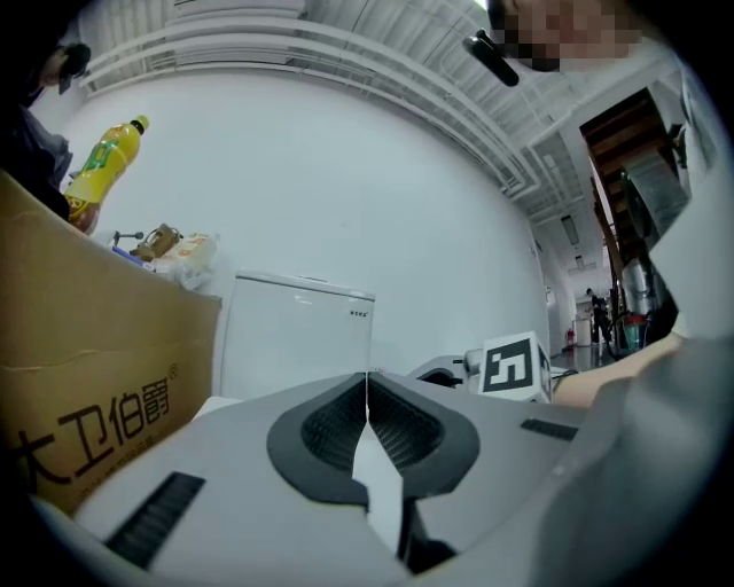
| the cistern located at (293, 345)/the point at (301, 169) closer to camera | the cistern located at (293, 345) |
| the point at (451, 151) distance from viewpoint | 138 centimeters |
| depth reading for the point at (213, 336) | 44 centimeters |
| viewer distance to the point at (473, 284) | 103 centimeters |
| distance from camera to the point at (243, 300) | 34 centimeters |
